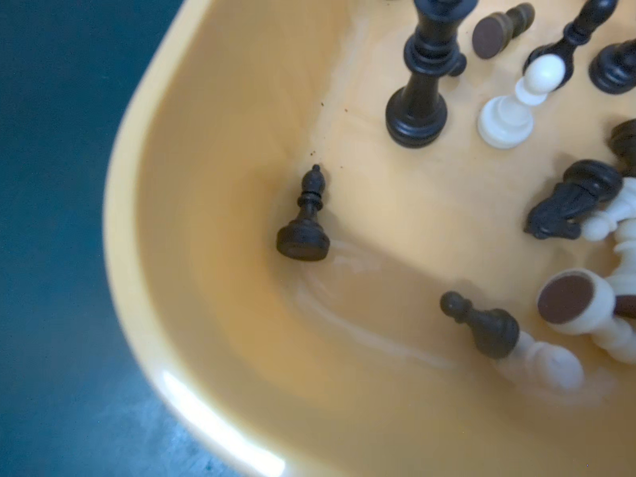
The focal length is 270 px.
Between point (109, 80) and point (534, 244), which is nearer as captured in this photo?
point (534, 244)

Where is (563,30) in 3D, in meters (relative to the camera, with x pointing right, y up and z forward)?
(0.112, 0.088, 0.113)

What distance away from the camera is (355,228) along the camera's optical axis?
11.5 centimetres

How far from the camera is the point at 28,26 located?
166mm

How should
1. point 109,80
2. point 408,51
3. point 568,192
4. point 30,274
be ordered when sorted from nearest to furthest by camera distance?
1. point 408,51
2. point 568,192
3. point 30,274
4. point 109,80

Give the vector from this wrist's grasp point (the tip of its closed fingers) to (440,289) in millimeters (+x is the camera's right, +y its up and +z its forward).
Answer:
(46, 29, 16)

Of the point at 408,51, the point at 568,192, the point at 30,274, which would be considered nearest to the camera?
the point at 408,51

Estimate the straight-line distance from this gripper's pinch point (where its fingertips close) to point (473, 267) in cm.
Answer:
7.5

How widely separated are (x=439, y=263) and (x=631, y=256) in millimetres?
71

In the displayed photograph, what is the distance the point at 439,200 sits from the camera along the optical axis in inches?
4.63

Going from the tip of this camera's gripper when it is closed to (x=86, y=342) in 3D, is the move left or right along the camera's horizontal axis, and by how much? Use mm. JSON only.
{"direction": "left", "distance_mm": 102}

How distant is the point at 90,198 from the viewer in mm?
134

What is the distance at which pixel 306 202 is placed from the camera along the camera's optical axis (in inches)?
4.50

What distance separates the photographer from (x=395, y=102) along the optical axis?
112mm

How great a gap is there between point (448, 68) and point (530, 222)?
0.072m

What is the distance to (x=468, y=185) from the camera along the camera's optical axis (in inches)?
4.71

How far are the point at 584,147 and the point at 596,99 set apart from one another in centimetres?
2.3

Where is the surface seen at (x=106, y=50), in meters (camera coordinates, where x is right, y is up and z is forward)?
(-0.118, 0.098, 0.156)

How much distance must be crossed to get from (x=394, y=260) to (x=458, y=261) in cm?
2.9

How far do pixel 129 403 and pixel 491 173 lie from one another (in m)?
0.178

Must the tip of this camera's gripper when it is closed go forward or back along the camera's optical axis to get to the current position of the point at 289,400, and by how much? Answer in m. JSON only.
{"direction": "back", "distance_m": 0.038}

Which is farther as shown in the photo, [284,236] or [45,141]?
[45,141]

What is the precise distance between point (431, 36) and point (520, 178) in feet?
0.261

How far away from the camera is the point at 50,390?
11.4 centimetres

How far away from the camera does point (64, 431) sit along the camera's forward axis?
110 millimetres

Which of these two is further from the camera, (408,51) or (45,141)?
(45,141)

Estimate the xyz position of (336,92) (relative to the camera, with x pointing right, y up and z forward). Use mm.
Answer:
(9, 63, 123)
